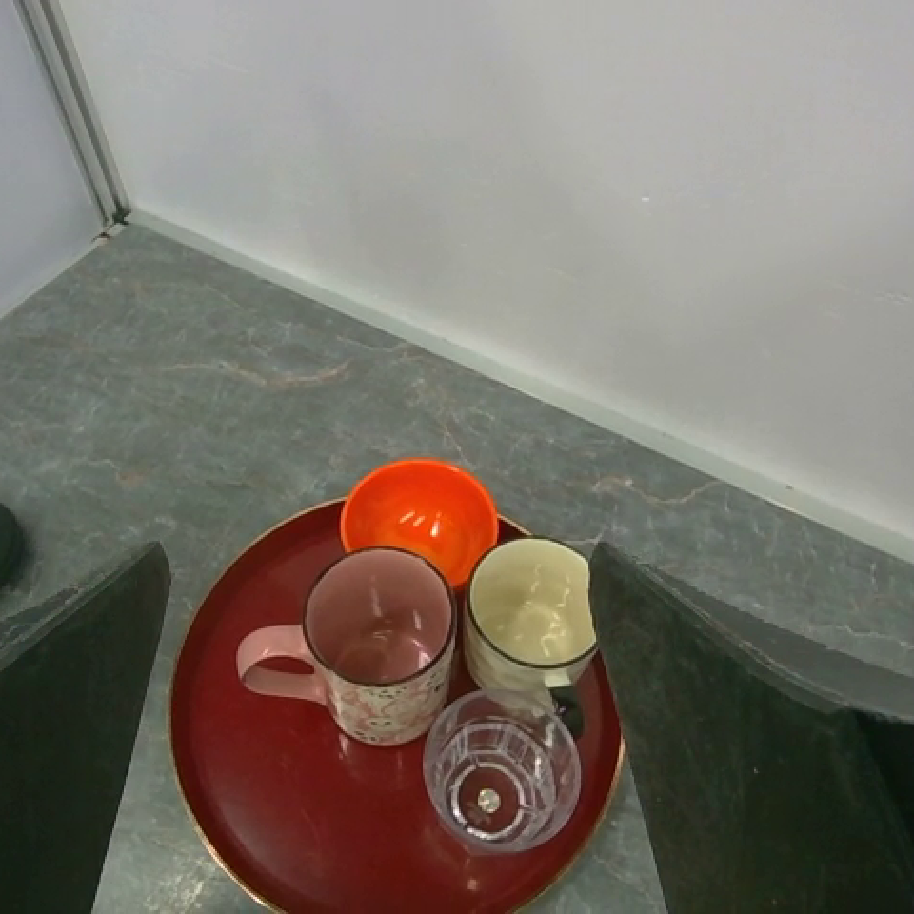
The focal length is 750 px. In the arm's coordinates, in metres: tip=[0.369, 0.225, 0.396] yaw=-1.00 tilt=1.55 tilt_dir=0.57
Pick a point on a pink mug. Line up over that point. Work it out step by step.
Pink mug: pixel (376, 633)
Where the gripper would land: (399, 889)
Error right in the picture ≈ -0.013 m
Error up in the picture ≈ 0.155 m
Picture right, in the arm's axes = (cos(yaw), sin(yaw)) = (cos(-1.00), sin(-1.00)) = (0.540, -0.841)
Picture up, in the arm's axes = (-sin(yaw), cos(yaw)) = (0.841, 0.540)
Move = error right × picture right + error up × picture up = -0.013 × (0.540, -0.841) + 0.155 × (0.841, 0.540) = (0.123, 0.095) m
New position = tip + move = (0.369, 0.225) + (0.123, 0.095) = (0.492, 0.320) m
Length of the move = √(0.123² + 0.095²) = 0.155 m
Lined up before the move (within 0.02 m)? 0.155 ≥ 0.02, so no
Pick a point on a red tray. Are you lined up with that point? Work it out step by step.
Red tray: pixel (320, 819)
Where the gripper would land: (399, 889)
Error right in the picture ≈ -0.049 m
Error up in the picture ≈ 0.039 m
Picture right, in the arm's axes = (cos(yaw), sin(yaw)) = (cos(-1.00), sin(-1.00)) = (0.540, -0.841)
Picture up, in the arm's axes = (-sin(yaw), cos(yaw)) = (0.841, 0.540)
Move = error right × picture right + error up × picture up = -0.049 × (0.540, -0.841) + 0.039 × (0.841, 0.540) = (0.006, 0.062) m
New position = tip + move = (0.369, 0.225) + (0.006, 0.062) = (0.375, 0.287) m
Length of the move = √(0.006² + 0.062²) = 0.062 m
Lined up (within 0.02 m)? 0.062 ≥ 0.02, so no
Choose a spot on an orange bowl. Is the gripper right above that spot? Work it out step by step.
Orange bowl: pixel (431, 509)
Where the gripper would land: (399, 889)
Error right in the picture ≈ 0.029 m
Error up in the picture ≈ 0.244 m
Picture right, in the arm's axes = (cos(yaw), sin(yaw)) = (cos(-1.00), sin(-1.00)) = (0.540, -0.841)
Picture up, in the arm's axes = (-sin(yaw), cos(yaw)) = (0.841, 0.540)
Move = error right × picture right + error up × picture up = 0.029 × (0.540, -0.841) + 0.244 × (0.841, 0.540) = (0.221, 0.107) m
New position = tip + move = (0.369, 0.225) + (0.221, 0.107) = (0.590, 0.332) m
Length of the move = √(0.221² + 0.107²) = 0.246 m
Lined up (within 0.02 m)? 0.246 ≥ 0.02, so no
